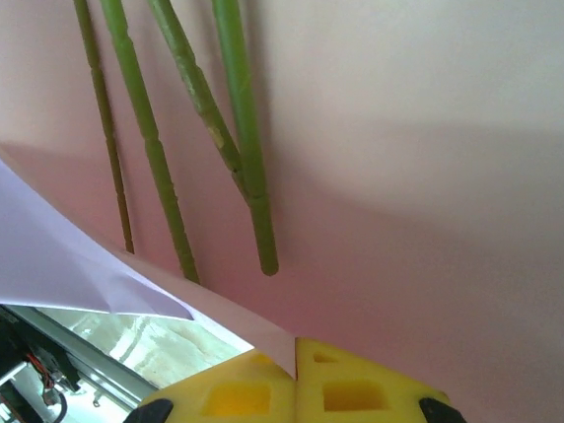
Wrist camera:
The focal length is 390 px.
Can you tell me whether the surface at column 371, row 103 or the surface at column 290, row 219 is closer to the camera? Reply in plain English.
In the comparison between the surface at column 371, row 103 and the surface at column 290, row 219, the closer to the camera is the surface at column 371, row 103.
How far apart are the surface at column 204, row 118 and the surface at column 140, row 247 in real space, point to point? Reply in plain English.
The 3D distance between the surface at column 204, row 118 and the surface at column 140, row 247 comes to 0.100 meters.
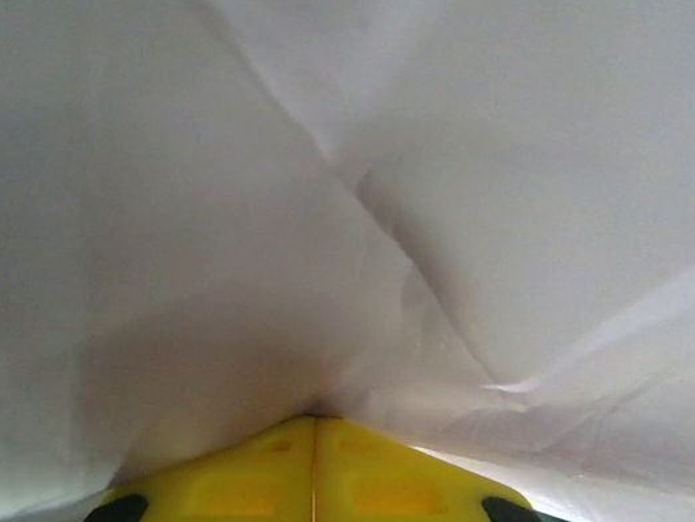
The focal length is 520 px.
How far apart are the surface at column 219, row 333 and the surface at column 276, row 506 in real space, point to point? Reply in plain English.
The 3D distance between the surface at column 219, row 333 and the surface at column 276, row 506 comes to 0.024 meters.
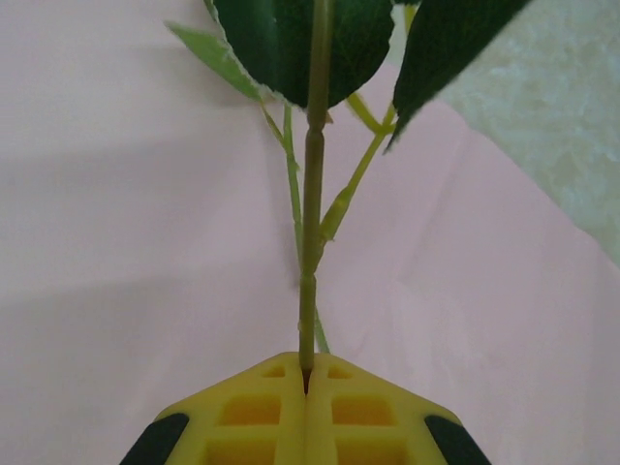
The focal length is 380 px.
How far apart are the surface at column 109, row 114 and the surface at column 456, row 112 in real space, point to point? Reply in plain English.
The 3D distance between the surface at column 109, row 114 and the surface at column 456, row 112 comes to 0.230 meters.
